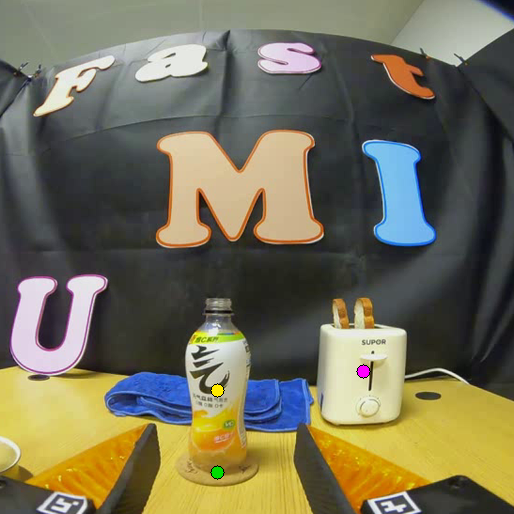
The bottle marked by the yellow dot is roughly 57 millimetres across.
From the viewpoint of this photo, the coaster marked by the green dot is 282 millimetres away.
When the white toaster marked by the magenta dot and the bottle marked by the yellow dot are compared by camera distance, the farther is the white toaster.
